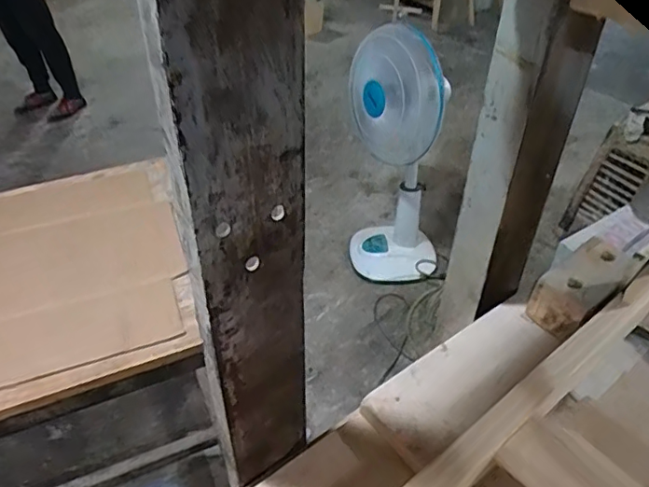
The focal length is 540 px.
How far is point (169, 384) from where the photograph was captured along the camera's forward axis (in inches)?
64.46

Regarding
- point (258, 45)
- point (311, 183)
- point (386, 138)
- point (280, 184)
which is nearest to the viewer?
point (258, 45)

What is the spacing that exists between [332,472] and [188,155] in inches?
16.70

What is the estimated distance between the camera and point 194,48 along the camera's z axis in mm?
316

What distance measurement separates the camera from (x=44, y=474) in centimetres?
157.0

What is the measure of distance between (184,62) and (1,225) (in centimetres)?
100.9

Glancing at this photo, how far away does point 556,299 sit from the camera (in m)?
0.700

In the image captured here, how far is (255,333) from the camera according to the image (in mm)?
502

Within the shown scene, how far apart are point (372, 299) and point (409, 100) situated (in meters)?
0.762

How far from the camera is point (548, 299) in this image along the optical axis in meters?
0.706

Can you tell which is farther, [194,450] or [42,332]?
[194,450]

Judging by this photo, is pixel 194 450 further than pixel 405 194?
No

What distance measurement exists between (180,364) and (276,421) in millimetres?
305

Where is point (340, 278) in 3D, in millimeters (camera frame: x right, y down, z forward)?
(65, 138, 2116)

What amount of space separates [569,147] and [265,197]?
101.14 inches

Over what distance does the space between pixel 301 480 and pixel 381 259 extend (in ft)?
5.183

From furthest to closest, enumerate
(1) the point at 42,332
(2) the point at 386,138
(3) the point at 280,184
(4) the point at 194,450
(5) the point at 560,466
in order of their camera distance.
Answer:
(2) the point at 386,138 → (4) the point at 194,450 → (1) the point at 42,332 → (5) the point at 560,466 → (3) the point at 280,184

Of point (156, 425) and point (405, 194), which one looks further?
point (405, 194)

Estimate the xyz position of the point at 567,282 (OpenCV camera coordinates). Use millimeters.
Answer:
(317, 51, 698)

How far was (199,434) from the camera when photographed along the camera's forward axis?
1467mm

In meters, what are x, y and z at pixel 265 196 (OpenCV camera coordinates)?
(-0.046, -0.036, 0.414)

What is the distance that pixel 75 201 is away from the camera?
110.2cm

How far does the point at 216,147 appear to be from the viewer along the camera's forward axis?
35.8 centimetres
